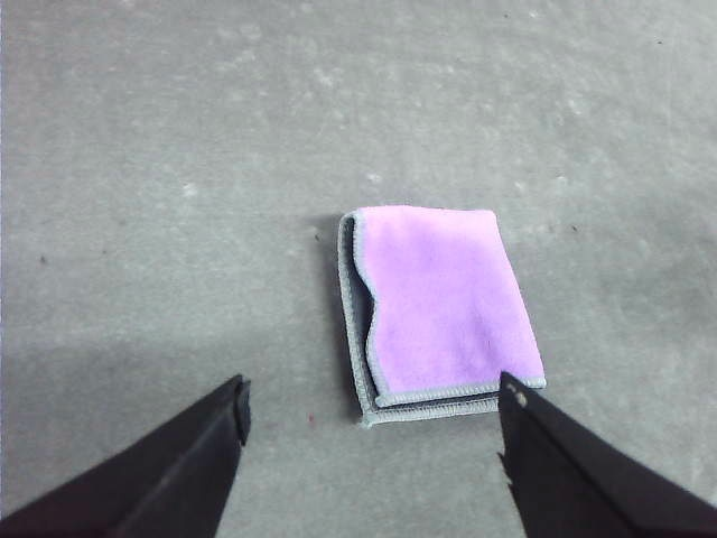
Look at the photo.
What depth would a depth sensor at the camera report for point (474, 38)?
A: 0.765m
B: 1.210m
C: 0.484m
C
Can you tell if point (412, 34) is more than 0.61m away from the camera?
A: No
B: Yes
A
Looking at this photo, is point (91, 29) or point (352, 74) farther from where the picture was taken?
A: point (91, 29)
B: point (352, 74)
B
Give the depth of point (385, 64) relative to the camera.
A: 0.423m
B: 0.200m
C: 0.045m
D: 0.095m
A
